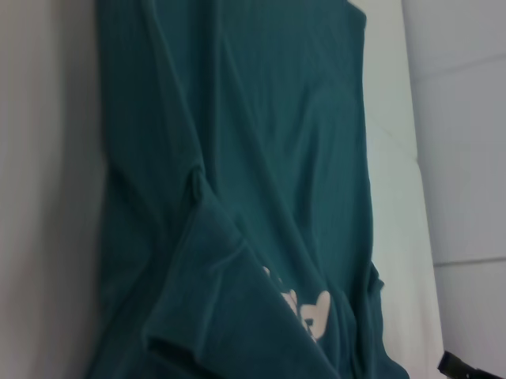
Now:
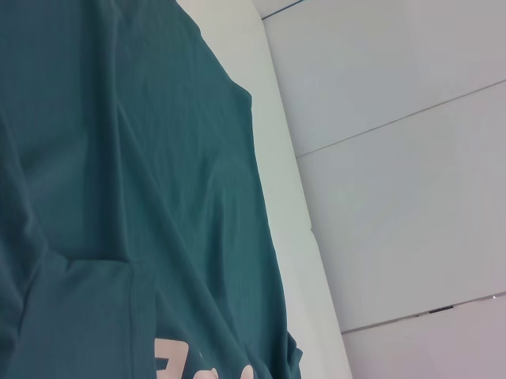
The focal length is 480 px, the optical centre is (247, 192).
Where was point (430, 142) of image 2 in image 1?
out of view
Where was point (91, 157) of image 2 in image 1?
[192, 93]
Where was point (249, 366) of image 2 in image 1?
[326, 292]
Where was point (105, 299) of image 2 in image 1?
[196, 227]
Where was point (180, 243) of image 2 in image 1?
[270, 176]
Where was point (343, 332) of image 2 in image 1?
[436, 265]
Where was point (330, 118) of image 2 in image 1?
[457, 37]
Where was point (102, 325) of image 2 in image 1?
[192, 249]
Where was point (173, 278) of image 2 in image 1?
[261, 208]
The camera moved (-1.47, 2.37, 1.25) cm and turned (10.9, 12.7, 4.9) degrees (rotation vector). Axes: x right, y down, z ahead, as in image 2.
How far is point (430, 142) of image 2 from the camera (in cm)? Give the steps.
Same point in image 1: out of view, so can't triangulate
Depth: about 94.5 cm
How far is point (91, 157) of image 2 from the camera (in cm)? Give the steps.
Same point in image 1: (192, 93)
Lens distortion: small
Corrected for the turn = (192, 93) rotated by (-10.9, -12.7, -4.9) degrees = (77, 193)
Disparity in y = 193 - 157 = 36 px
Pixels from centre = 193 - 192 = 1 px
Depth = (focal length * move down - pixels from centre * move ahead) / disparity = (480 * 2.37 - 1 * 1.25) / 36 = (1137.6 - 1.25) / 36 = 1136.35 / 36 = 31.6 cm
